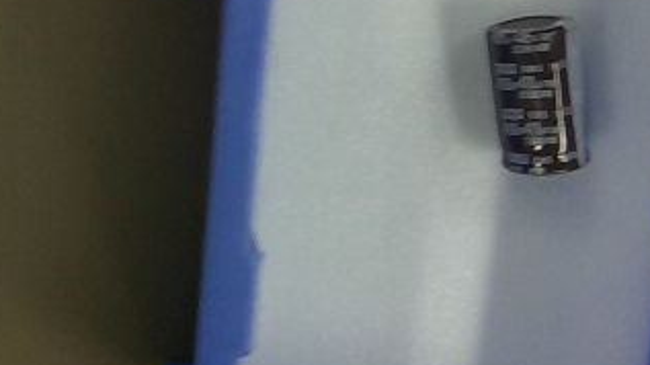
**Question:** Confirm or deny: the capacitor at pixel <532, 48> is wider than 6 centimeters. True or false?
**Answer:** false

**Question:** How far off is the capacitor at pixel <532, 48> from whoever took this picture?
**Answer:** 35.0 centimeters

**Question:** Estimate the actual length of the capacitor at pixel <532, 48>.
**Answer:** 6.0 centimeters

